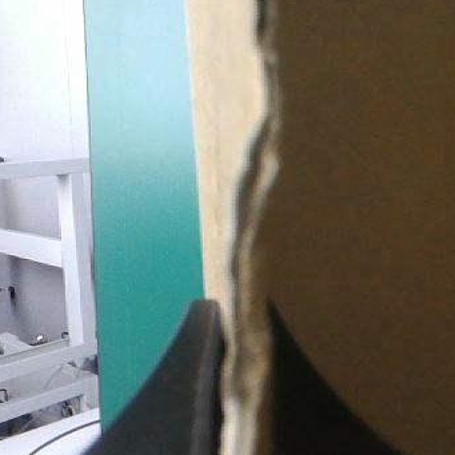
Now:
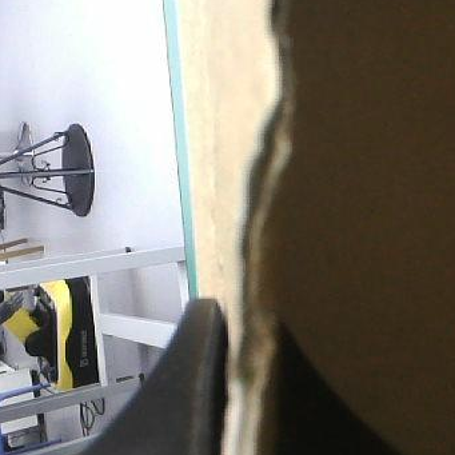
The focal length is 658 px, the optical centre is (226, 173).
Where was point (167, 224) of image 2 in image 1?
[46, 136]
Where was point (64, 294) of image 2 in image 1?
out of view
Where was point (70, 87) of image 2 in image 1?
out of view
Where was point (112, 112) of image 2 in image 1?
out of view
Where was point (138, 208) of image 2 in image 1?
[14, 117]
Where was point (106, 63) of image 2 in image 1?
out of view
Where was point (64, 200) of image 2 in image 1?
out of view
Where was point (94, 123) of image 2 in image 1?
out of view
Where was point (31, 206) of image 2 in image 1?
out of view
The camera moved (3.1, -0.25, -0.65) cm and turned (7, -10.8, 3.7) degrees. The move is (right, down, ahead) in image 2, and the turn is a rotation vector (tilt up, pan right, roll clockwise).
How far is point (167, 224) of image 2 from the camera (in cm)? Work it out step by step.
Same point in image 1: (46, 136)
Lens distortion: small
With the camera's turn undone = (46, 136) rotated by (-7, 10.8, -3.7) degrees = (175, 224)
Disparity in x = 175 - 167 = 8 px, too small to triangulate
Estimated depth ≈ 251.2 cm
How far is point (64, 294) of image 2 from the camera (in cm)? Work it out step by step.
Same point in image 1: out of view, so can't triangulate
Estimated depth ≈ 320.7 cm
